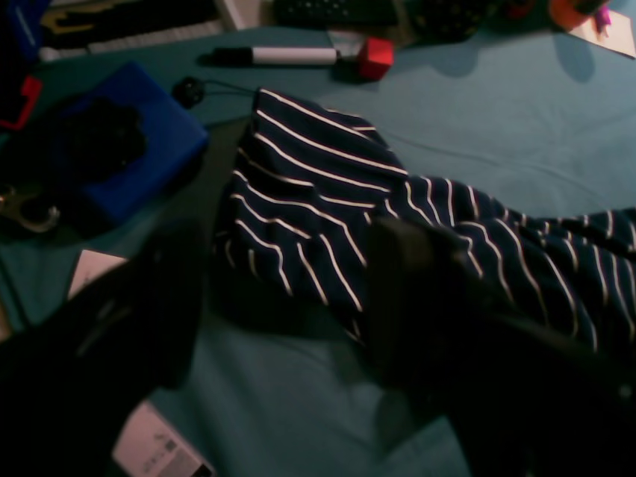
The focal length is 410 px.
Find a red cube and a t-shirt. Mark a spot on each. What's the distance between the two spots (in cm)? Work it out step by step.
Red cube: pixel (377, 58), depth: about 44.5 cm
T-shirt: pixel (317, 201), depth: about 38.3 cm
Gap across the image: about 18.3 cm
Depth gap = 44.5 - 38.3 = 6.2 cm
Total distance = sqrt(gap across the image^2 + depth gap^2) = sqrt(18.3^2 + 6.2^2) = 19.3 cm
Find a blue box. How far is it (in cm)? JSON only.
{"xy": [169, 136], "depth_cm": 35.4}
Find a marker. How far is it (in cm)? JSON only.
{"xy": [287, 55], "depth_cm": 43.2}
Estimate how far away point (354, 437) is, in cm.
39.1
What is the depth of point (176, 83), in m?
0.404
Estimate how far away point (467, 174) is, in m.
0.475
